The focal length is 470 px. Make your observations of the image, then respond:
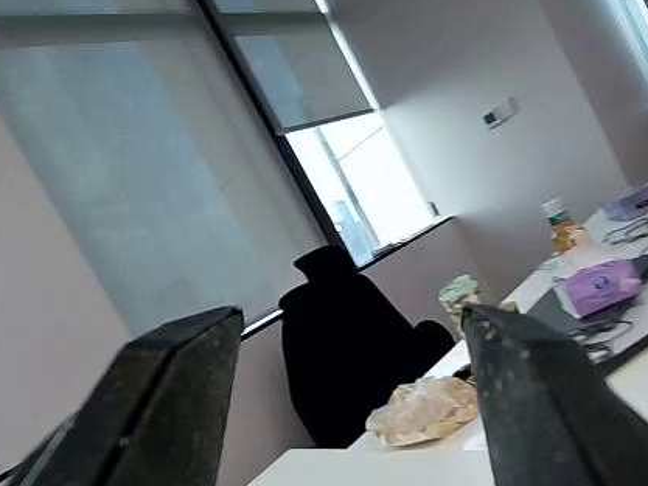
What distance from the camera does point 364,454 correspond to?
2.536 feet

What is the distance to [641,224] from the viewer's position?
3.927 feet

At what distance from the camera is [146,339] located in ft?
0.252

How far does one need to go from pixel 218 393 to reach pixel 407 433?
2.320ft

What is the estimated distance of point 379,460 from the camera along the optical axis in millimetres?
723

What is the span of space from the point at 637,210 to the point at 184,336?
155.1 centimetres

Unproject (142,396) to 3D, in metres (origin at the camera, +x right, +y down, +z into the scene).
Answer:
(-0.024, 0.021, 0.064)

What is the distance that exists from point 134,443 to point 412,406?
76.0cm

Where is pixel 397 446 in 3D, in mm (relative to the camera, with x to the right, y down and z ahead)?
(119, 333, 736)

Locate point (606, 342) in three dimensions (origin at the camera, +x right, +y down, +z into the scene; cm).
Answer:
(44.5, 15.5, 69.6)

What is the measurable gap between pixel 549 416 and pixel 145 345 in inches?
2.38

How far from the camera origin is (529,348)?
0.070 meters

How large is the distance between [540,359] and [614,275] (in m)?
0.856

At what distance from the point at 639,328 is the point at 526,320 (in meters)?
0.767

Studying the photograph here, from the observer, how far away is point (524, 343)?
0.234 feet

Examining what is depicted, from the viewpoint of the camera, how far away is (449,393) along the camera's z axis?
0.735m

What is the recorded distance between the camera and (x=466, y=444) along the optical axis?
628 millimetres

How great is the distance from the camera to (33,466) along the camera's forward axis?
0.189 feet
